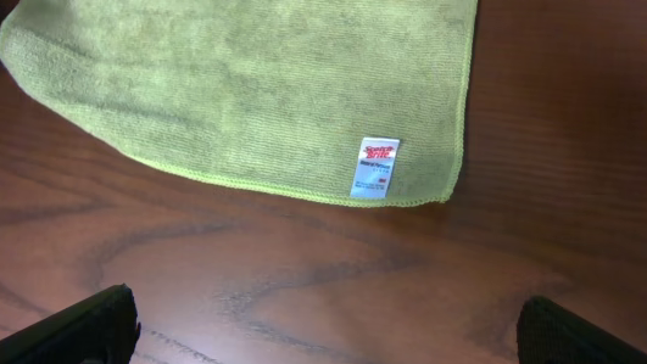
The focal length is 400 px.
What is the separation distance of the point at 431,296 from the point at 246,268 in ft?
0.345

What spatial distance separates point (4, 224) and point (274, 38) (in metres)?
0.213

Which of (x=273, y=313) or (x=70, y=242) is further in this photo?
(x=70, y=242)

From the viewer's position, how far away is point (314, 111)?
0.239 meters

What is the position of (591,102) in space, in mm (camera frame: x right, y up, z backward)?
(155, 46, -226)

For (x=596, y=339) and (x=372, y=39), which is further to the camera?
(x=372, y=39)

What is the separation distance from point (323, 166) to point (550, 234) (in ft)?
0.427

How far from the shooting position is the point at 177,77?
0.255 metres

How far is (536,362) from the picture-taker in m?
0.087

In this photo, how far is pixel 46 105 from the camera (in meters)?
0.254

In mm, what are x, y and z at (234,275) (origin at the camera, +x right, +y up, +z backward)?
(-51, -54, -230)

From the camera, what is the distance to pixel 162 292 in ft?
0.764

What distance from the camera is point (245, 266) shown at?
230 millimetres

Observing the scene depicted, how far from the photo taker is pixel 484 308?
0.688 feet

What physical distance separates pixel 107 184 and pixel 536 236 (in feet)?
0.847

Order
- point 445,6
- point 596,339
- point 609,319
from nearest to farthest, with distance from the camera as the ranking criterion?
1. point 596,339
2. point 609,319
3. point 445,6

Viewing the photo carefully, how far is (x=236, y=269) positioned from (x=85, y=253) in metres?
0.098

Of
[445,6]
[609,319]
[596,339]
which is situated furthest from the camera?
[445,6]

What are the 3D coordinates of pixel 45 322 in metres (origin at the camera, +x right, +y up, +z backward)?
(-0.053, -0.027, -0.076)

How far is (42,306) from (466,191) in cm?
26.3

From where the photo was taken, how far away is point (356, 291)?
220 mm

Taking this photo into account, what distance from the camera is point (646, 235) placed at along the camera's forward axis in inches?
8.16

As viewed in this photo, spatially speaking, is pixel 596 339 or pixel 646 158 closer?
pixel 596 339
